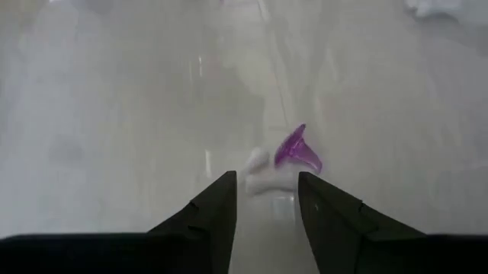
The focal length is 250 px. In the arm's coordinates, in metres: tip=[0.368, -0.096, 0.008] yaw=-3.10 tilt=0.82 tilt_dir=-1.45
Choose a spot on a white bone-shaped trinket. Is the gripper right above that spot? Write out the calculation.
White bone-shaped trinket: pixel (261, 180)
Spot straight below the gripper: (269, 188)
Error right in the image ~ -0.004 m
Error up in the image ~ 0.004 m
Image right, in the arm's axes = (cos(yaw), sin(yaw)) = (cos(-3.10), sin(-3.10)) = (-0.999, -0.042)
Image up, in the arm's axes = (-sin(yaw), cos(yaw)) = (0.042, -0.999)
Move = error right * image right + error up * image up = -0.004 * (-0.999, -0.042) + 0.004 * (0.042, -0.999) = (0.004, -0.004) m
New position = tip + move = (0.368, -0.096) + (0.004, -0.004) = (0.372, -0.100) m
Distance to move = sqrt(0.004**2 + (-0.004)**2) = 0.006 m
Lined up (within 0.02 m)? 0.006 < 0.02, so yes
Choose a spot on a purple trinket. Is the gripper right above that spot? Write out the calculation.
Purple trinket: pixel (297, 149)
Spot straight below the gripper: (269, 188)
Error right in the image ~ 0.015 m
Error up in the image ~ 0.019 m
Image right, in the arm's axes = (cos(yaw), sin(yaw)) = (cos(-3.10), sin(-3.10)) = (-0.999, -0.042)
Image up, in the arm's axes = (-sin(yaw), cos(yaw)) = (0.042, -0.999)
Move = error right * image right + error up * image up = 0.015 * (-0.999, -0.042) + 0.019 * (0.042, -0.999) = (-0.014, -0.020) m
New position = tip + move = (0.368, -0.096) + (-0.014, -0.020) = (0.354, -0.116) m
Distance to move = sqrt((-0.014)**2 + (-0.020)**2) = 0.024 m
Lined up (within 0.02 m)? 0.024 >= 0.02, so no
